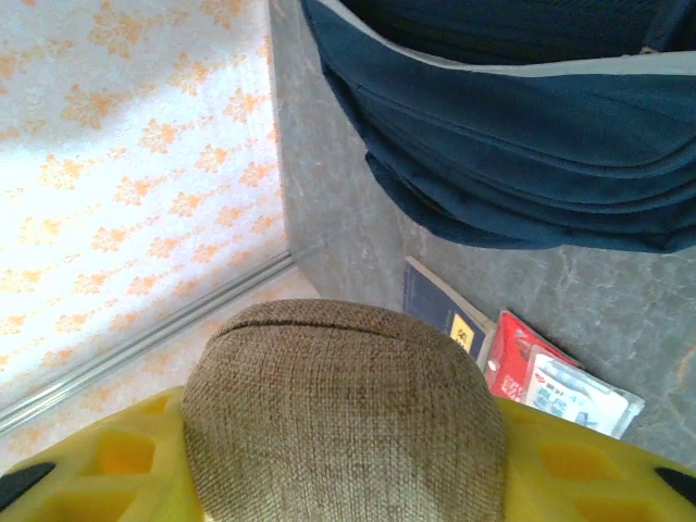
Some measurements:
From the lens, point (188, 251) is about 30 inches away.
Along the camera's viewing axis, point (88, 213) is 23 inches out.
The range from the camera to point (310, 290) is 37 inches.
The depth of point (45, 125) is 19 inches.
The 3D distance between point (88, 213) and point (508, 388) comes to 23 inches.
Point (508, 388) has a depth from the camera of 18 inches.
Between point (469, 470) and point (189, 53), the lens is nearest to point (469, 470).
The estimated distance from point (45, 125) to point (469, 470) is 23 inches.
